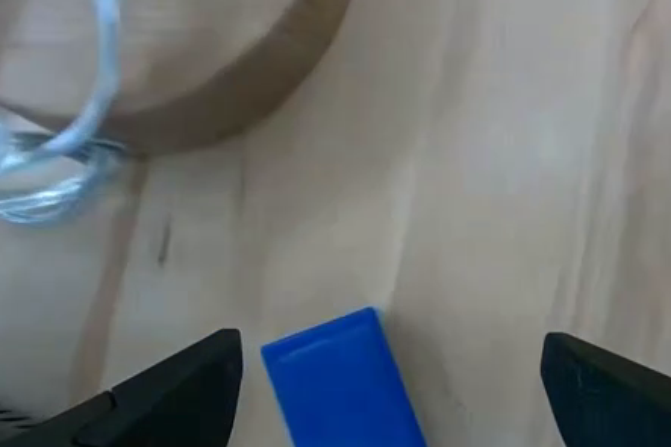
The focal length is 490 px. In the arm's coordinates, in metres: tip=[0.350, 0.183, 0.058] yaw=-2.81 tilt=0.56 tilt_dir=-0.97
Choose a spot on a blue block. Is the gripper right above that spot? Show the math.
Blue block: at (353, 425)
Where the gripper would land: (401, 363)
Error right in the picture ≈ -0.013 m
Error up in the picture ≈ -0.017 m
Picture right, in the arm's axes = (cos(yaw), sin(yaw)) = (cos(-2.81), sin(-2.81)) = (-0.946, -0.326)
Picture up, in the arm's axes = (-sin(yaw), cos(yaw)) = (0.326, -0.946)
Move = error right × picture right + error up × picture up = -0.013 × (-0.946, -0.326) + (-0.017) × (0.326, -0.946) = (0.007, 0.020) m
New position = tip + move = (0.350, 0.183) + (0.007, 0.020) = (0.357, 0.203) m
Distance to move = √(0.007² + 0.020²) = 0.021 m
Lined up (within 0.02 m)? 0.021 ≥ 0.02, so no
